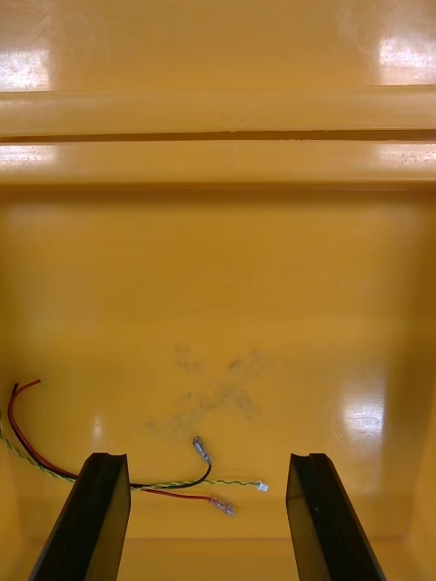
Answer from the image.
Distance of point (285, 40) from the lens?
Estimated at 17.9 cm.
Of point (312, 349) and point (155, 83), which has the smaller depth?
Point (155, 83), it seems.
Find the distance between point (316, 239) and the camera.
I'd estimate 21.0 cm.
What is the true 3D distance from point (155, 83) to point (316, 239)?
Just about 12.2 cm.
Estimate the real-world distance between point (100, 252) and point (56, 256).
About 2.6 cm.
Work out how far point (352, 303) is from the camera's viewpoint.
The depth is 22.2 cm.
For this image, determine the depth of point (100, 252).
I'd estimate 21.2 cm.
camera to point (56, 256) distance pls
It's roughly 21.2 cm from the lens.
